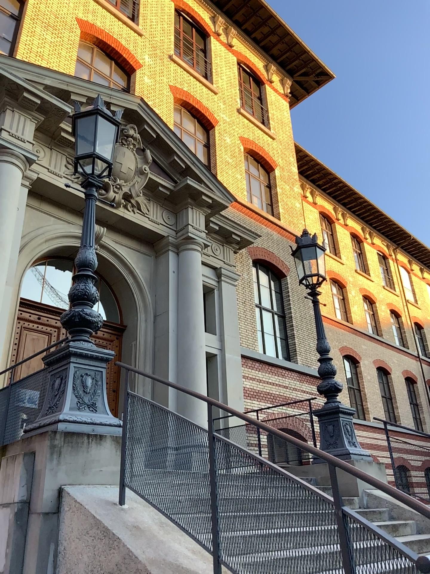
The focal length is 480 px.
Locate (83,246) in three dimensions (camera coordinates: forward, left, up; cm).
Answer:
(477, 131, 34)

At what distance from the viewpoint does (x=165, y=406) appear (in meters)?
3.34

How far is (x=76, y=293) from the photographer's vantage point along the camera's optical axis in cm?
466

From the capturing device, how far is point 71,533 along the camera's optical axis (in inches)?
125

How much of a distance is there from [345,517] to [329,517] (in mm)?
123

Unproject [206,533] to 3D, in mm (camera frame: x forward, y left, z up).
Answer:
(2719, 46, -1441)

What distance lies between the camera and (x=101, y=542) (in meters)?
2.94

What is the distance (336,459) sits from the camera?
2.01 m

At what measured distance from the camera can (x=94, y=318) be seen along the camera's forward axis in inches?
177

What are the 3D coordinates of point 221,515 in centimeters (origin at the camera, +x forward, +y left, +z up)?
(266, -4, -131)

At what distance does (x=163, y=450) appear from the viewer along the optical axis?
3221 mm

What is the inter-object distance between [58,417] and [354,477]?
2627 millimetres

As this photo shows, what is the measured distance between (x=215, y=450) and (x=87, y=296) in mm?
2335

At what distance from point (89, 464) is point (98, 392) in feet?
2.14

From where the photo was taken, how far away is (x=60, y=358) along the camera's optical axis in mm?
4414

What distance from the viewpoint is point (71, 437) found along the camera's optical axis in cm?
367
